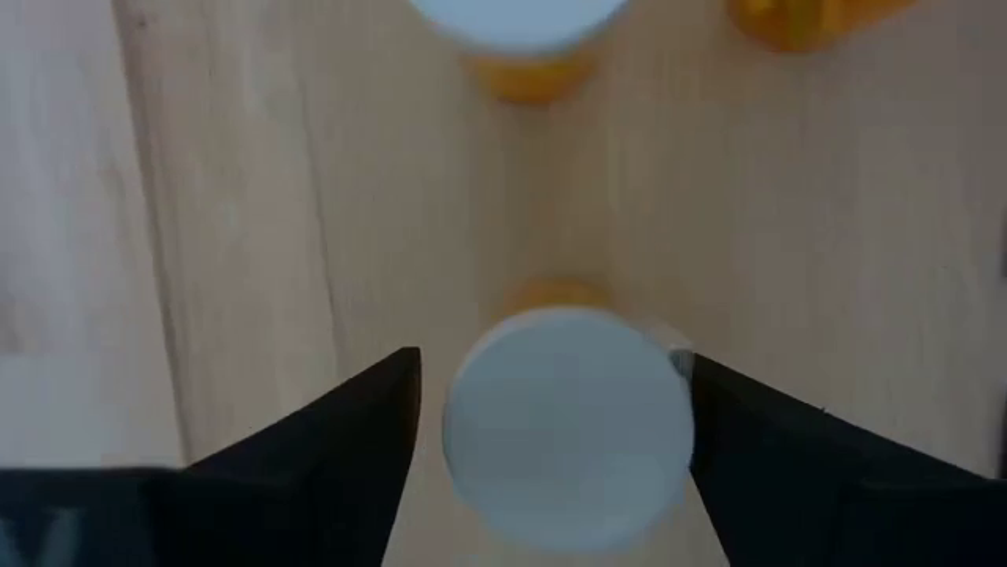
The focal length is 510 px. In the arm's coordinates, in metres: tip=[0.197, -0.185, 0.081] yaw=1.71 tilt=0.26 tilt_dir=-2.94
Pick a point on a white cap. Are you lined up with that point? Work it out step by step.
White cap: at (568, 410)
Where the gripper would land: (554, 377)
Gap right in the image ≈ 0.001 m
Gap up in the image ≈ 0.000 m
Image right, in the arm's axes = (cos(yaw), sin(yaw)) = (cos(1.71), sin(1.71)) = (-0.139, 0.990)
Image up, in the arm's axes = (-sin(yaw), cos(yaw)) = (-0.990, -0.139)
Move = gap right × image right + gap up × image up = 0.001 × (-0.139, 0.990) + 0.000 × (-0.990, -0.139) = (0.000, 0.001) m
New position = tip + move = (0.197, -0.185) + (0.000, 0.001) = (0.197, -0.184) m
Distance to move = √(0.000² + 0.001²) = 0.001 m
Lined up (within 0.02 m)? 0.001 < 0.02, so yes
